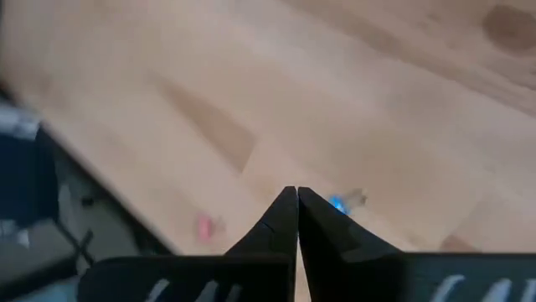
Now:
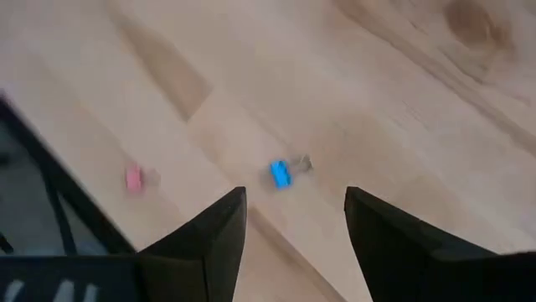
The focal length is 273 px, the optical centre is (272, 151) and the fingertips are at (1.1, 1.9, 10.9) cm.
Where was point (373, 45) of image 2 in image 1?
[409, 74]
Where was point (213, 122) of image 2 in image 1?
[264, 169]
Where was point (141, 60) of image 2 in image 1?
[192, 122]
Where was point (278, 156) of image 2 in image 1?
[331, 191]
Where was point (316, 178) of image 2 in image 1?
[372, 209]
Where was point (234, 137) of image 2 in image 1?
[285, 181]
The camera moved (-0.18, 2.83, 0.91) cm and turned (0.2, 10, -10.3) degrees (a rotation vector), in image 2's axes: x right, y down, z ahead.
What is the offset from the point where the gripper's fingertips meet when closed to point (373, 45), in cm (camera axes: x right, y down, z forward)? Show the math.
Match in image 1: (409, 74)
Lens distortion: small
Without the rotation = (409, 74) rotated by (-0.2, -10, 10.3) degrees = (364, 100)
Disparity in y = 100 - 45 = 55 px
Pixels from centre = 100 - 151 = -51 px
Depth = (focal length * move down - pixels from centre * move ahead) / disparity = (273 * 2.83 - (-51) * 0.91) / 55 = (772.59 - (-46.41)) / 55 = 819 / 55 = 14.9 cm
Right of the camera = (x - centre x) * depth / focal length = (373 - 272) * 14.9 / 273 = 5.5 cm
Down from the camera = (y - centre y) * depth / focal length = (45 - 151) * 14.9 / 273 = -5.8 cm
Offset = (right, down, depth) - fingertips = (5.5, -5.8, 14.9) - (1.1, 1.9, 10.9) = (4.4, -7.7, 4.0) cm
Between the fingers? no
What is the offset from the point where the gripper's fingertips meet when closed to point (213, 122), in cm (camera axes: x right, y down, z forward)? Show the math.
Match in image 1: (264, 169)
Lens distortion: small
Without the rotation = (264, 169) rotated by (-0.2, -10, 10.3) degrees = (213, 164)
Disparity in y = 164 - 122 = 42 px
Pixels from centre = 164 - 151 = 13 px
Depth = (focal length * move down - pixels from centre * move ahead) / disparity = (273 * 2.83 - 13 * 0.91) / 42 = (772.59 - 11.83) / 42 = 760.76 / 42 = 18.1 cm
Right of the camera = (x - centre x) * depth / focal length = (213 - 272) * 18.1 / 273 = -3.9 cm
Down from the camera = (y - centre y) * depth / focal length = (122 - 151) * 18.1 / 273 = -1.9 cm
Offset = (right, down, depth) - fingertips = (-3.9, -1.9, 18.1) - (1.1, 1.9, 10.9) = (-5.0, -3.8, 7.2) cm
Between the fingers? no
